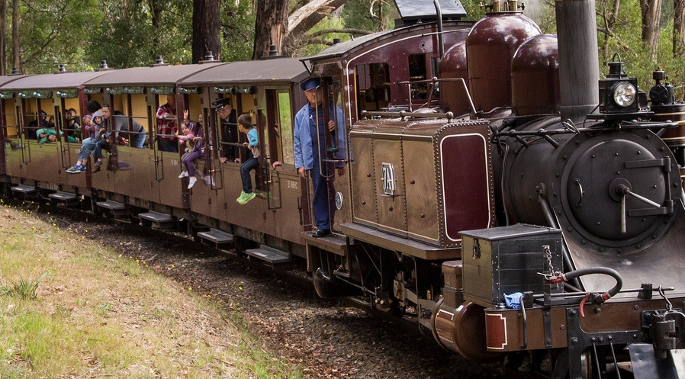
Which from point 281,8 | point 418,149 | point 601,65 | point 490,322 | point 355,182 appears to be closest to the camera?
point 490,322

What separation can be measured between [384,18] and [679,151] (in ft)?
77.4

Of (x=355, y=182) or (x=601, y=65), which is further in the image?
(x=601, y=65)

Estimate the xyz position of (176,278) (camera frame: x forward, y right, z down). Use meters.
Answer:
(14.54, -2.27, 1.21)

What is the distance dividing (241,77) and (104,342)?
5.74 m

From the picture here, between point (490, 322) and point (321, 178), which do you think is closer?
point (490, 322)

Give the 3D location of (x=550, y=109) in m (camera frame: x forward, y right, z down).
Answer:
(8.85, 1.69, -0.66)

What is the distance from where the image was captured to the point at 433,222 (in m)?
8.94

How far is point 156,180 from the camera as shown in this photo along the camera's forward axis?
1746 cm

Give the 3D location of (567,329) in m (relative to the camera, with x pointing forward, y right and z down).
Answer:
(7.71, 1.56, 0.97)

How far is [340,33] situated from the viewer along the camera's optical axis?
3553 centimetres

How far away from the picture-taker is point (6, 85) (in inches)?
880

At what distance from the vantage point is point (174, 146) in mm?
16775

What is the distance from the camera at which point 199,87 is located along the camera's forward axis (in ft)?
50.6

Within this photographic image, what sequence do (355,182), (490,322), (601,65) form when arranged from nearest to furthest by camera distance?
1. (490,322)
2. (355,182)
3. (601,65)

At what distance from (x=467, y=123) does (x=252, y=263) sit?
7.50 metres

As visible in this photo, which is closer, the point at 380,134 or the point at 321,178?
the point at 380,134

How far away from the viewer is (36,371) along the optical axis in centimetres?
776

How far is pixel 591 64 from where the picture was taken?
334 inches

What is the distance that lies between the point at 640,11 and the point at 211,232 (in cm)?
1747

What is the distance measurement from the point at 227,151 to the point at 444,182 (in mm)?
6806

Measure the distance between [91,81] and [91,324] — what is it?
1025 centimetres

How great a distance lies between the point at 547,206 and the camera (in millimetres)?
8166
